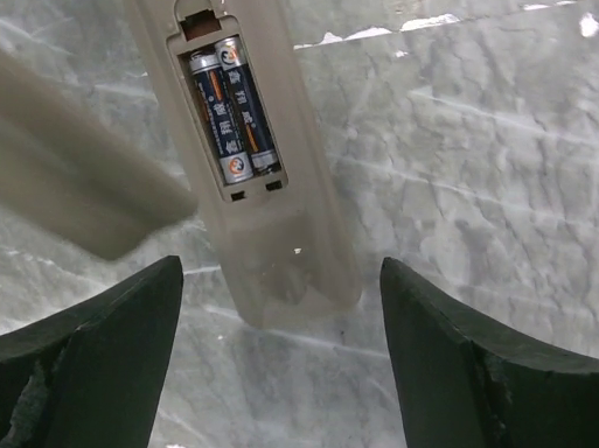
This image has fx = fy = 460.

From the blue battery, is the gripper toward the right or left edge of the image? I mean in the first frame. Right.
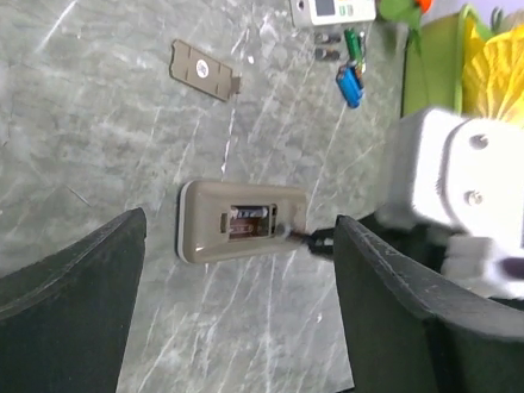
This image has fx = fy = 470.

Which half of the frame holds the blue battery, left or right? Right.
